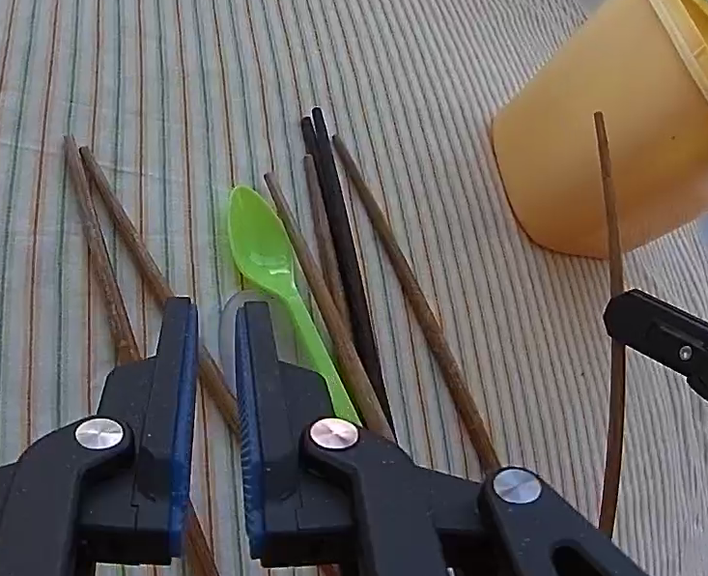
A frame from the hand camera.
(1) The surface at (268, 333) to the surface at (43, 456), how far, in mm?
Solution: 48
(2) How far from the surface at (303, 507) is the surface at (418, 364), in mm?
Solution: 173
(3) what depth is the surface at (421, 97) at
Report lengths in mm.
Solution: 314
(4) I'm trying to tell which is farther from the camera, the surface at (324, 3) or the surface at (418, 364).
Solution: surface at (324, 3)
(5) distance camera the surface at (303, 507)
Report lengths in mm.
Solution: 76
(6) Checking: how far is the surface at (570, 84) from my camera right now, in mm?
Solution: 280
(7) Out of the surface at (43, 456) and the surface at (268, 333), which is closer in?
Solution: surface at (43, 456)
